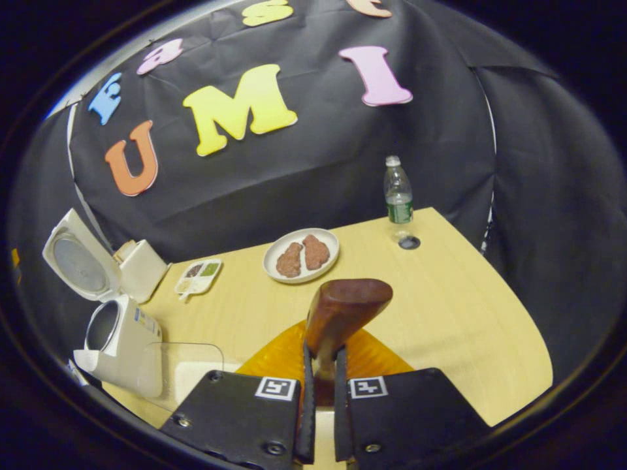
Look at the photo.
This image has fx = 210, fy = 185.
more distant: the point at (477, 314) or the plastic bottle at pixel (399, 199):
the plastic bottle at pixel (399, 199)
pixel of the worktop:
(463, 326)
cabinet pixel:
no cabinet in view
